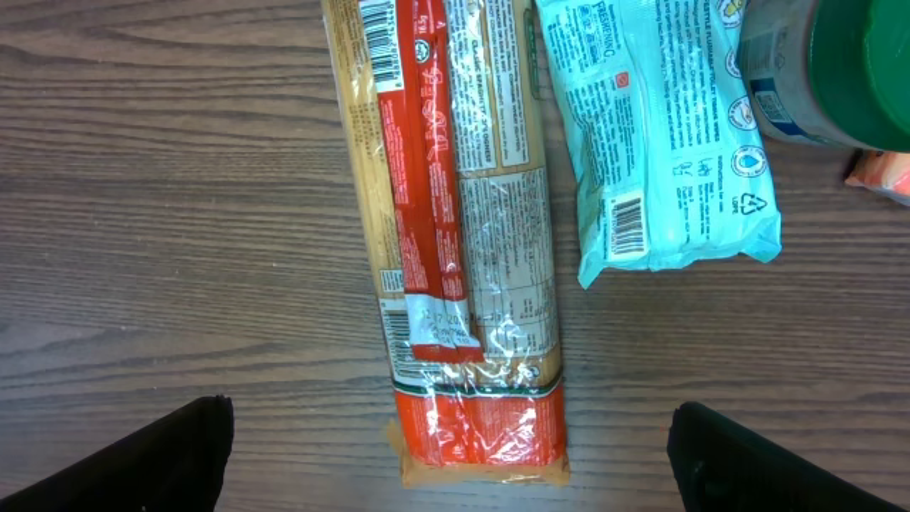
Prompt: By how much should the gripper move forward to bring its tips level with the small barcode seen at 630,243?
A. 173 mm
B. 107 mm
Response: B

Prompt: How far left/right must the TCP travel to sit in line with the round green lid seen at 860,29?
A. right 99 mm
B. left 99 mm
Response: A

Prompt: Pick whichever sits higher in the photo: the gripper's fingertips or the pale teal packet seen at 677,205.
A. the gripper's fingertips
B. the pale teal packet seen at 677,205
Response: B

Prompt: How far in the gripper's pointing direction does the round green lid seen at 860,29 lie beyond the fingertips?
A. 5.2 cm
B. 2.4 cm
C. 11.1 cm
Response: A

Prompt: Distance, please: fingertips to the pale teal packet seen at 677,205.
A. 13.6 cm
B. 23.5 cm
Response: A

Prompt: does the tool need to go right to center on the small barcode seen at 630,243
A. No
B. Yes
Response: B

